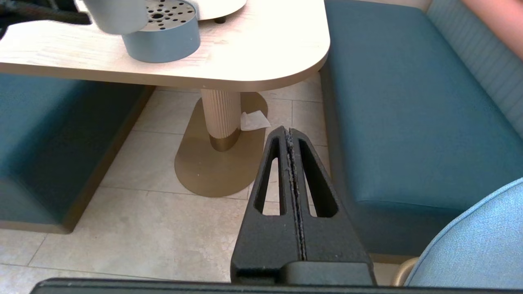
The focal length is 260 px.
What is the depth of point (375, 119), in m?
0.752
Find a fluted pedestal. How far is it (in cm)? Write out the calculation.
Position in the image: (221, 119)
Edge pixels: (205, 120), (240, 118)
Span in pixels = √((240 − 205)² + (120 − 118)²) = 35 px
Physical span ≈ 15.7 cm
Depth = focal length × physical span / span in pixels = 260 × 15.7 / 35 = 116.6 cm
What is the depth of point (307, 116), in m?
1.414
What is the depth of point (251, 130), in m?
1.334
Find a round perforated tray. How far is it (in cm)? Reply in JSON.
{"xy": [166, 30], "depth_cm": 36.7}
